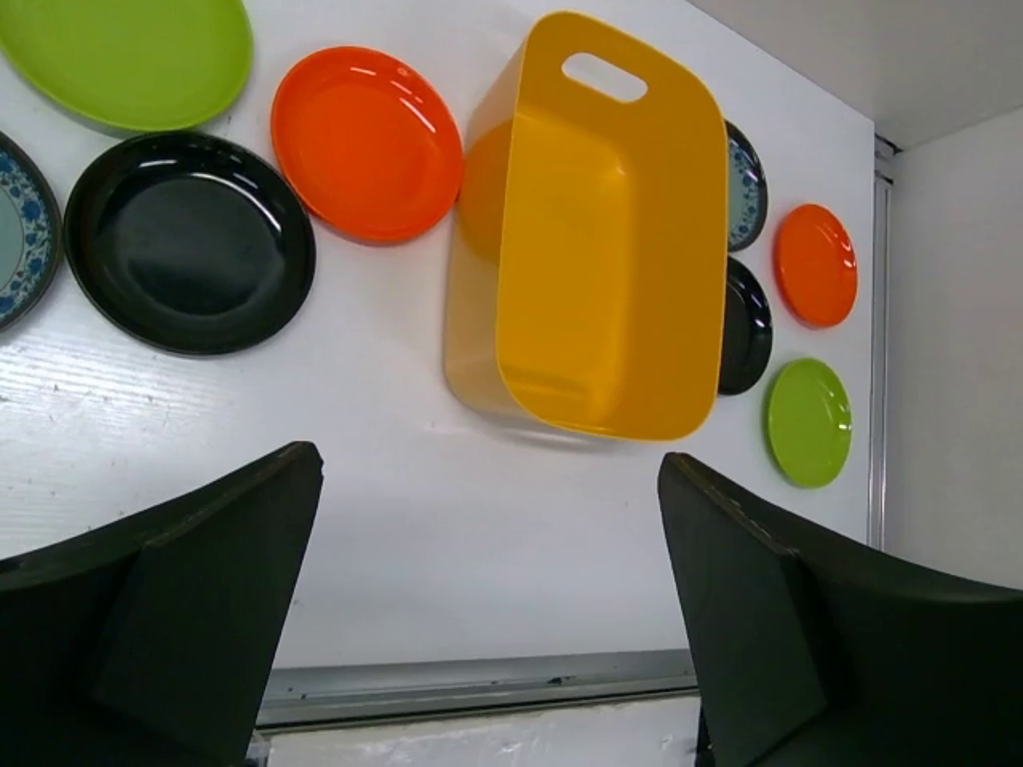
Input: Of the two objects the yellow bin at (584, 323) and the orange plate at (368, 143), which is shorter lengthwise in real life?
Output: the orange plate
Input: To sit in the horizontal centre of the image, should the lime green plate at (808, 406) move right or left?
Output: left
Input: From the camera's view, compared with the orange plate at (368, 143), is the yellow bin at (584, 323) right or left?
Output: right
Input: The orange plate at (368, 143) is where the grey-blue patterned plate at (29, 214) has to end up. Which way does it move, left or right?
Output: right
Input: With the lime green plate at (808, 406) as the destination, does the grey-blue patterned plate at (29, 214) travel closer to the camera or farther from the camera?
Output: farther
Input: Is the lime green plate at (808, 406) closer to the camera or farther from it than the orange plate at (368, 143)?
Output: farther
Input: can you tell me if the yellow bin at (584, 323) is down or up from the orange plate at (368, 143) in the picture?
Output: down
